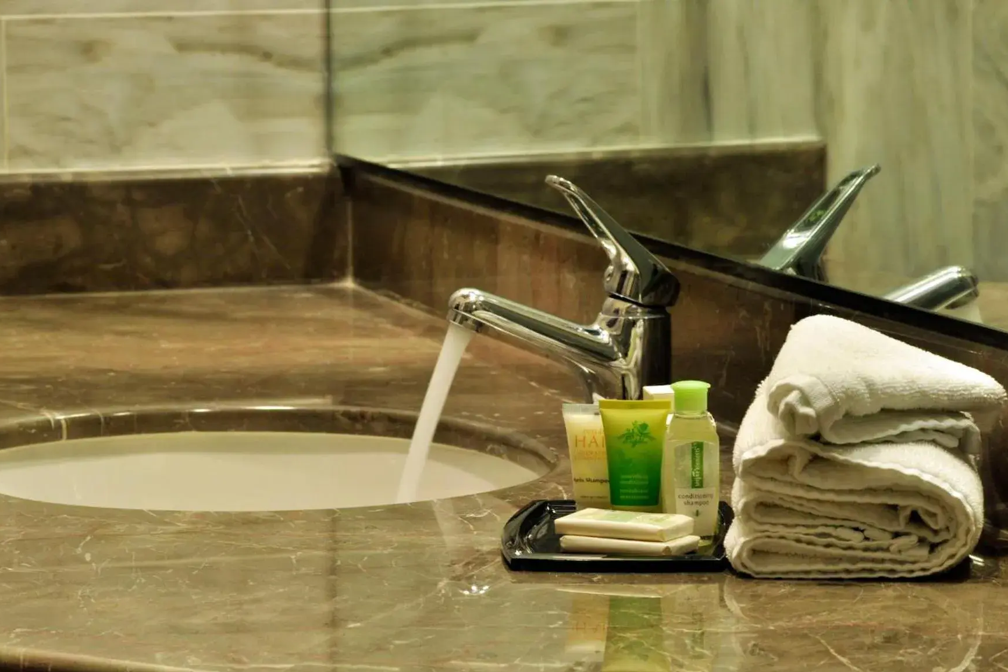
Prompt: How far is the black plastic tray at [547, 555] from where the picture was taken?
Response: 154 cm.

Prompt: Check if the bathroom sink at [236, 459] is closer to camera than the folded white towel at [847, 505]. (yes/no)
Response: No.

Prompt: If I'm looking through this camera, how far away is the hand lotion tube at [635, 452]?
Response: 157 cm.

